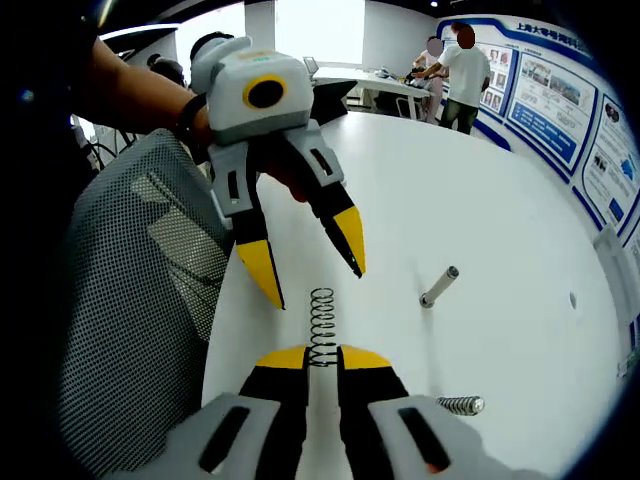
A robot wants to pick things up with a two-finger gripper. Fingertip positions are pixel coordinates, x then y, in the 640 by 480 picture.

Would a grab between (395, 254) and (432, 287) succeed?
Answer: No

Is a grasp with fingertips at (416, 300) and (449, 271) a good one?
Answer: Yes

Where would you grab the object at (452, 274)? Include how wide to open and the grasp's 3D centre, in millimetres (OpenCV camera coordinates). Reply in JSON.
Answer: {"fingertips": [[428, 279], [447, 298]], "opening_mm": 26, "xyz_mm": [106, 39, 173]}

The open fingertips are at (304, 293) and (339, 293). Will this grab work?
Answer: Yes

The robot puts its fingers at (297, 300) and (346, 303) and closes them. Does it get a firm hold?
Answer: Yes

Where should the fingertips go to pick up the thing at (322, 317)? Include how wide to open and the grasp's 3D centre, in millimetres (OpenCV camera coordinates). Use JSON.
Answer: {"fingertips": [[299, 310], [346, 311]], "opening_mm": 44, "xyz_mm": [-1, 59, 190]}

